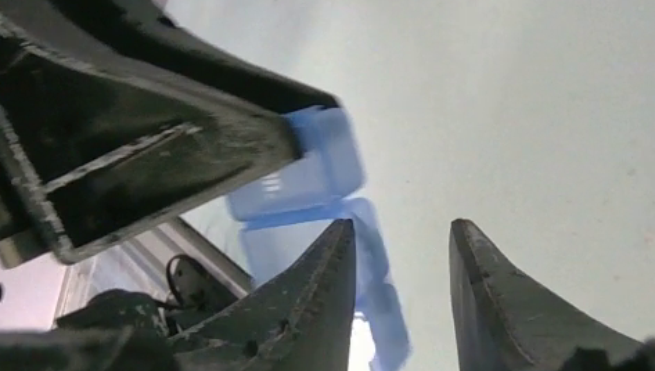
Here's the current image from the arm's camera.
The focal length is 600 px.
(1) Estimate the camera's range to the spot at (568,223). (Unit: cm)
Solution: 35.5 centimetres
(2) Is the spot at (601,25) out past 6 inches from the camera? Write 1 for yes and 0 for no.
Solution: 1
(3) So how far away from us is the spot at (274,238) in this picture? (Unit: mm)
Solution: 183 millimetres
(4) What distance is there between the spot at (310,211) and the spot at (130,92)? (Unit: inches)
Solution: 2.5 inches
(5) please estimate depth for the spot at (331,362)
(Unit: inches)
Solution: 3.6 inches
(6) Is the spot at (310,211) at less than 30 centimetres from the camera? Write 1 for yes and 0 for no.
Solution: 1
